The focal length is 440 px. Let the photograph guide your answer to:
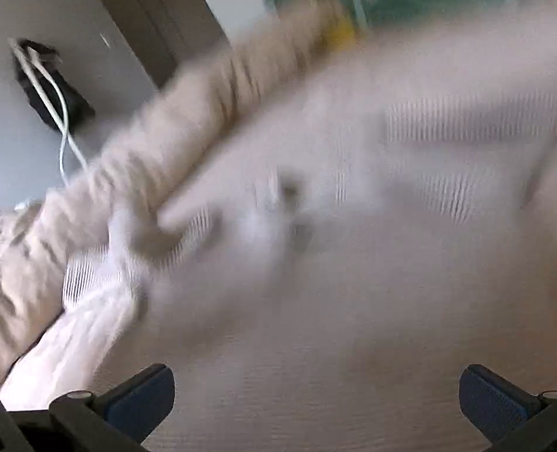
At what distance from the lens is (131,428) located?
0.10 metres

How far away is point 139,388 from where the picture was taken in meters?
0.10

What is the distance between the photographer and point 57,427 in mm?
73

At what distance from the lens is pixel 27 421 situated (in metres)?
0.07
